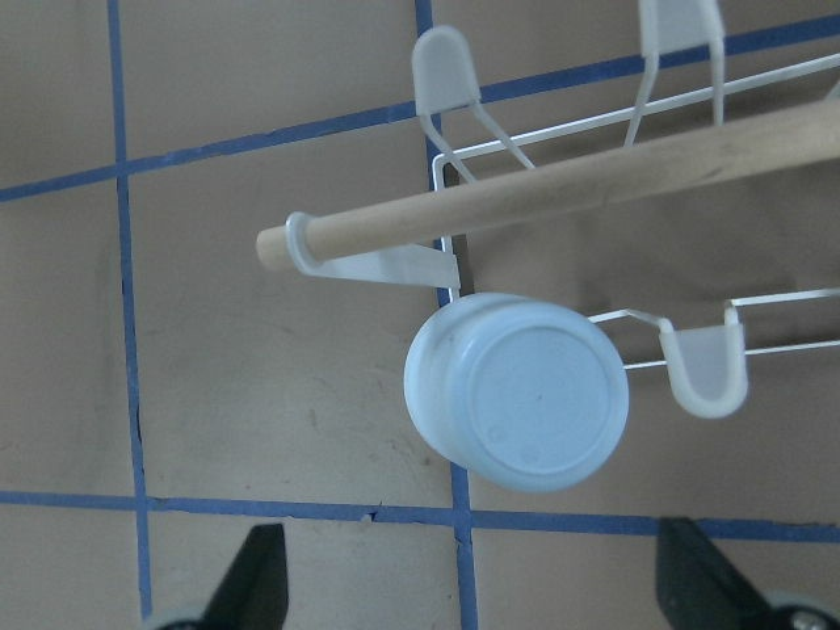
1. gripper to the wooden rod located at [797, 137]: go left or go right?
right
